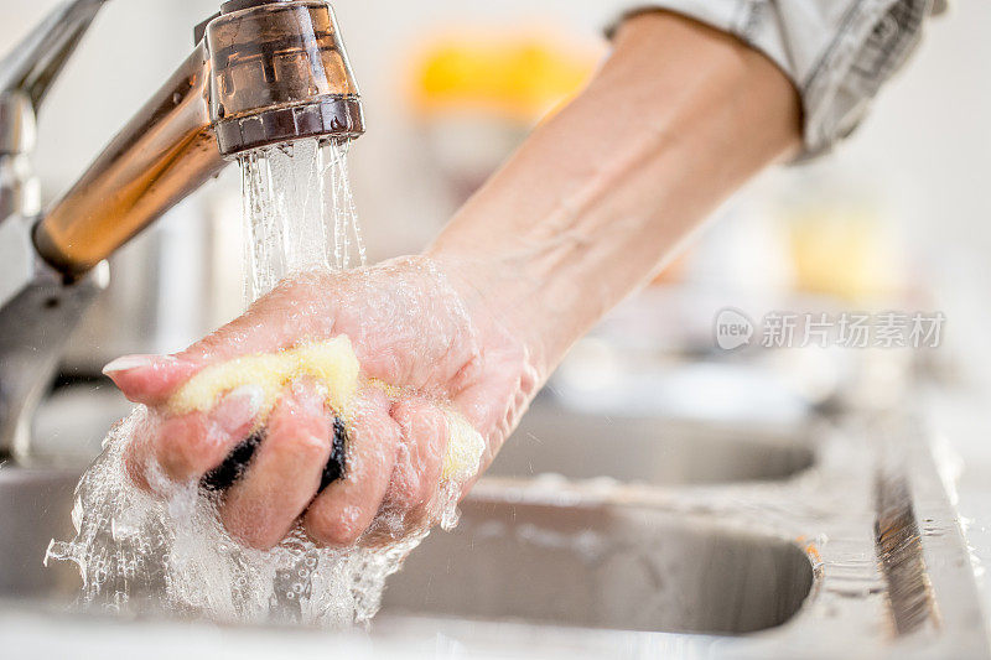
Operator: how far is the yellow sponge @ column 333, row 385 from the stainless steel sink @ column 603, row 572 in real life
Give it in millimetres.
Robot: 210 mm
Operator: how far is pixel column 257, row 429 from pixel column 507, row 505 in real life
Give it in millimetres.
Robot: 213 mm
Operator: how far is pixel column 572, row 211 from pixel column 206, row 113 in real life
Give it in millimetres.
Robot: 215 mm
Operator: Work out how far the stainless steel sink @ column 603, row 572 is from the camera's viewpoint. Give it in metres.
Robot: 0.635 m
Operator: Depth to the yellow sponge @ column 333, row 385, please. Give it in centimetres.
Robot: 46.4 cm
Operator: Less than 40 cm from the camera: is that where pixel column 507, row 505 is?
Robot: no
